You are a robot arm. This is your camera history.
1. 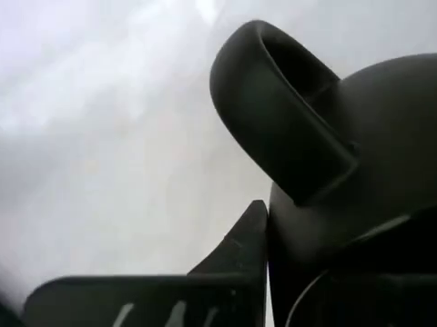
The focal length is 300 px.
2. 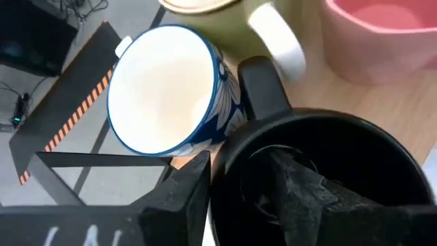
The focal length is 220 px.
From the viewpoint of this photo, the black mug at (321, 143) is 4.8 in away.
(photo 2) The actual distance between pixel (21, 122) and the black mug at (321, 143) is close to 104.8 in.
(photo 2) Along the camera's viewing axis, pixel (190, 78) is 4.8 in out.
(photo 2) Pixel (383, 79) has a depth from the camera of 6.4 in.
